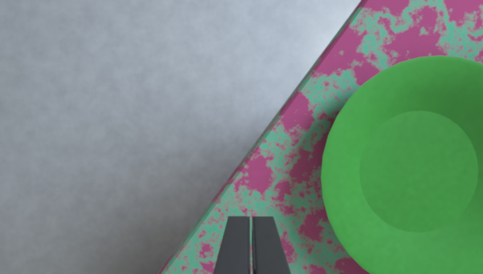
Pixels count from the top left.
Query: What is the plate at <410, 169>'s position relative to the fingertips, in the tool frame?
[A] left 5.0 inches, up 0.3 inches, forward 3.0 inches
[B] right 5.0 inches, up 0.3 inches, forward 3.0 inches
Result: B
Query: My hand camera: how far up or down to the spot at <217, 243> from my aim?
[A] down 2.0 inches
[B] up 2.0 inches
Result: A
Query: Compute the lateral displacement of the spot at <267, 206> from the center of the fingertips.
Result: right 0.6 inches
Query: Is the spot at <457, 244> on the gripper's right or left side?
[A] right
[B] left
Result: A
